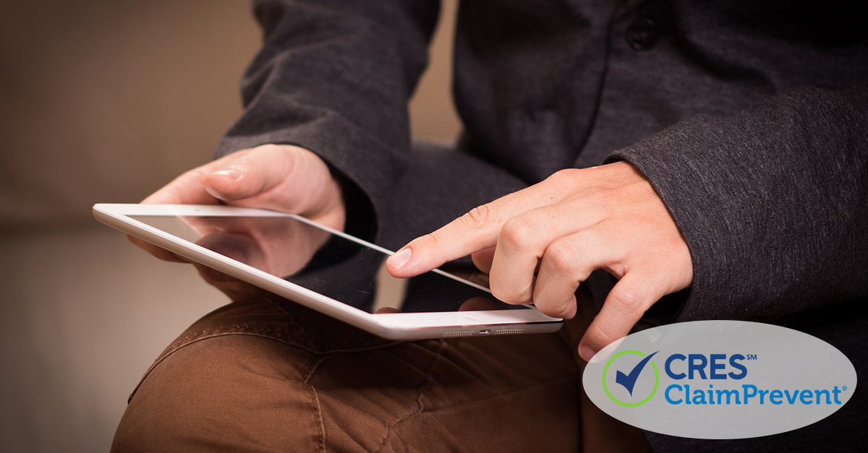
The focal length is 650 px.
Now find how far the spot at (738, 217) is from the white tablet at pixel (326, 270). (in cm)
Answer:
around 18.4 centimeters
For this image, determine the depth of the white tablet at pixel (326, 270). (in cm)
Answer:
around 30.7 centimeters
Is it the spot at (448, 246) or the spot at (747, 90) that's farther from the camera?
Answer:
the spot at (747, 90)
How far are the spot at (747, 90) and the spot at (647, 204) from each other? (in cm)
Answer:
around 16.1 centimeters
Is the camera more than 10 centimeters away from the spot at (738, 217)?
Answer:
yes
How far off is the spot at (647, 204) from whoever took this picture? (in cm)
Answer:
around 27.2 centimeters
